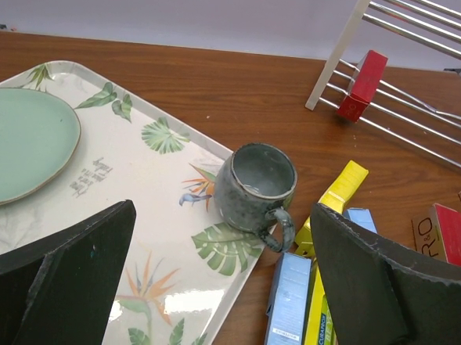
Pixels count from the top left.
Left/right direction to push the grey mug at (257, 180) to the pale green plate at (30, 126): left.
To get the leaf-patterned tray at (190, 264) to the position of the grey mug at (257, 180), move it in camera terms 80 mm to the right, 93 mm up and 63 mm forward.
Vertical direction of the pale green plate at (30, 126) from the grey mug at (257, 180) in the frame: up
